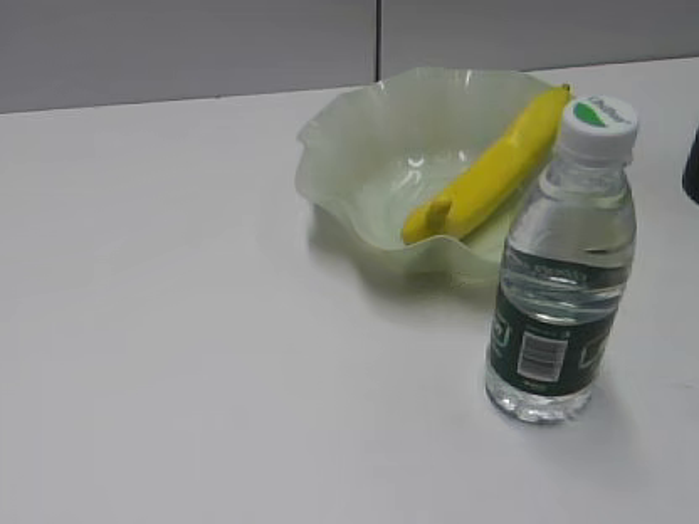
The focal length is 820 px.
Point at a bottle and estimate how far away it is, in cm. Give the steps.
Location: (568, 252)
Opposite edges: (505, 246), (628, 271)
Size in pixels = √((628 − 505)² + (271 − 246)²) = 126 px
Real size ≈ 5.5 cm
Distance = focal length × real size ÷ size in pixels = 820 × 5.5 ÷ 126 = 35.8 cm
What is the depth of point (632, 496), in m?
0.41
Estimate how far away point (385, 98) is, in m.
0.60
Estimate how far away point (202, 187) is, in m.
0.61
